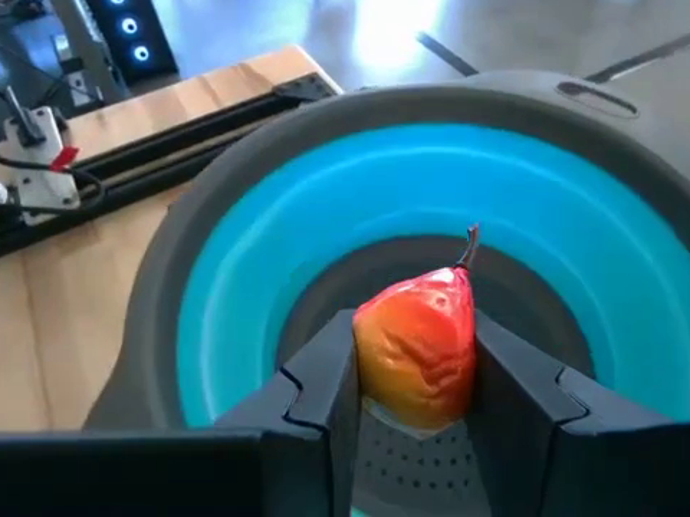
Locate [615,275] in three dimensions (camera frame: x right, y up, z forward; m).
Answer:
(0.111, -0.007, 0.185)

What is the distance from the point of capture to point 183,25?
8.313 feet

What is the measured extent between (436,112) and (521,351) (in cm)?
15.5

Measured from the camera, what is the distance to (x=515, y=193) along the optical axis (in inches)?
8.43

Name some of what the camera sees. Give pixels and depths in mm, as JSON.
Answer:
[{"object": "red-orange fruit", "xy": [416, 345], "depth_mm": 86}, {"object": "bowl", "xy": [246, 273], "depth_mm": 194}]

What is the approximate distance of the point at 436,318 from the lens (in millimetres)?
88

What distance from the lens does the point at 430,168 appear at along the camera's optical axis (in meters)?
0.222

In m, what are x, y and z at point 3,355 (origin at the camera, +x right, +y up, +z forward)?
(-0.284, -0.081, 0.406)

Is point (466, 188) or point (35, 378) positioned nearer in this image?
point (466, 188)

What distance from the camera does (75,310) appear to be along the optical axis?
0.427 m

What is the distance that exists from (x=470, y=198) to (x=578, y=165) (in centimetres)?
5.1

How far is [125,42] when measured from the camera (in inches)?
79.85

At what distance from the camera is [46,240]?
0.481 metres

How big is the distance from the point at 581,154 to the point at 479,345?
0.468 ft

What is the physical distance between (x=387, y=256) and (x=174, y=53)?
249.1 cm

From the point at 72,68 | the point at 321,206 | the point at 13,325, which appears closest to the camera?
the point at 321,206

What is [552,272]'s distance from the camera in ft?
0.697

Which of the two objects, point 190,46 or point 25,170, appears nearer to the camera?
point 25,170
